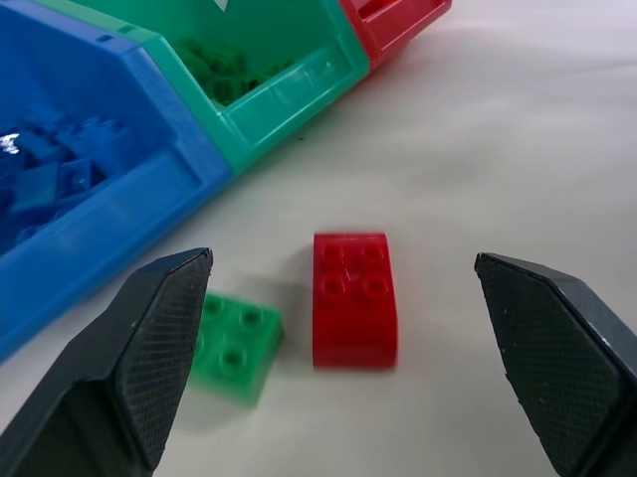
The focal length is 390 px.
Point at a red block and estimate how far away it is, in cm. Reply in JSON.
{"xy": [354, 322], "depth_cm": 13.8}
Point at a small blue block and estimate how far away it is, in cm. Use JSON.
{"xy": [36, 184], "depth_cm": 18.9}
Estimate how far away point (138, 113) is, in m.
0.169
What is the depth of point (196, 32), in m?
0.278
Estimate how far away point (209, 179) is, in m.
0.166
